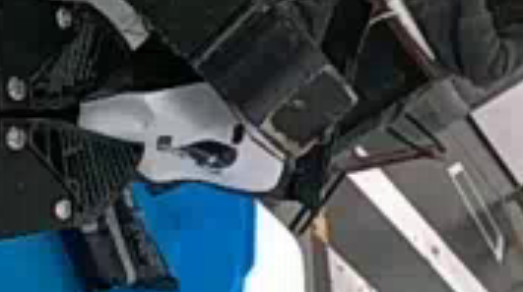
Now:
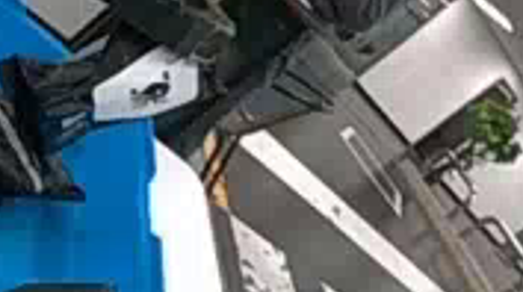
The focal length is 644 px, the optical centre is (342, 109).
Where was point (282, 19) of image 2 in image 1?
[402, 69]
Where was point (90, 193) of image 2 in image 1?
[183, 282]
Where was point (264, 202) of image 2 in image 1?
[364, 235]
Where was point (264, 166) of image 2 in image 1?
[368, 199]
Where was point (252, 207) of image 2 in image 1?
[351, 242]
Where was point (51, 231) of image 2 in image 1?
out of view
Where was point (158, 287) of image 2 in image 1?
out of view
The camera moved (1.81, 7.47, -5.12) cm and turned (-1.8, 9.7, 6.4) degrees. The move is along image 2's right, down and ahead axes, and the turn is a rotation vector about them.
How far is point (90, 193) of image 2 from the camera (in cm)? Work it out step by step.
Same point in image 1: (183, 282)
Lens distortion: small
Corrected for the turn = (183, 282) rotated by (1.8, -9.7, -6.4) degrees = (84, 293)
Disparity in y = 293 - 193 = 100 px
Pixels from centre = 293 - 109 = 184 px
Depth = (focal length * move down - pixels from centre * move ahead) / disparity = (644 * 7.47 - 184 * (-5.12)) / 100 = (4810.68 - (-942.08)) / 100 = 5752.76 / 100 = 57.5 cm
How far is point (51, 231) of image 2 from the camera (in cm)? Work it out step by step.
Same point in image 1: out of view, so can't triangulate
Estimated depth ~ 53.4 cm
